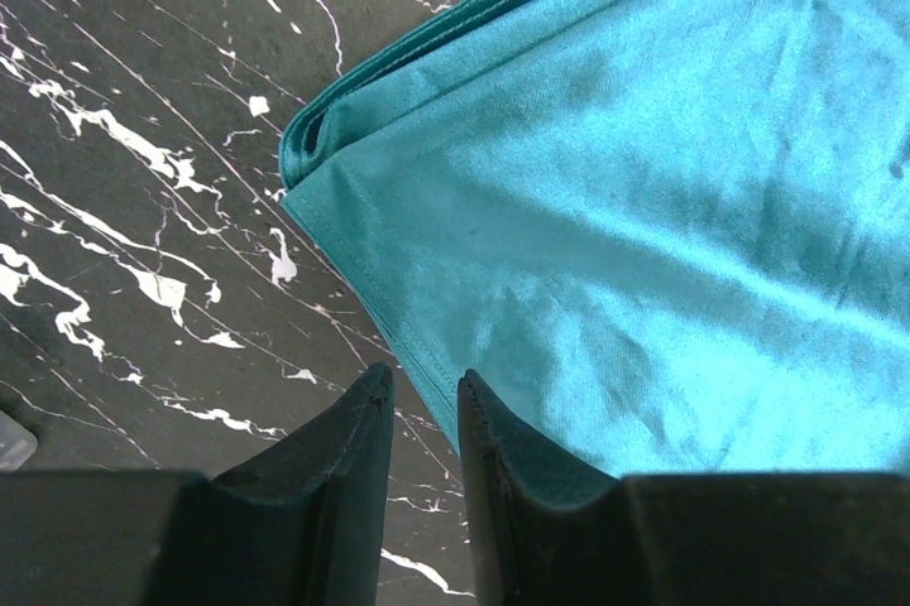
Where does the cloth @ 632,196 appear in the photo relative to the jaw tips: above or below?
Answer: above
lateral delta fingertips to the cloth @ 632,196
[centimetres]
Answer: 6.9 right
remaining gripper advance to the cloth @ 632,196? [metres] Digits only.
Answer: 0.062
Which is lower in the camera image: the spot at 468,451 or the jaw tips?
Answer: the spot at 468,451
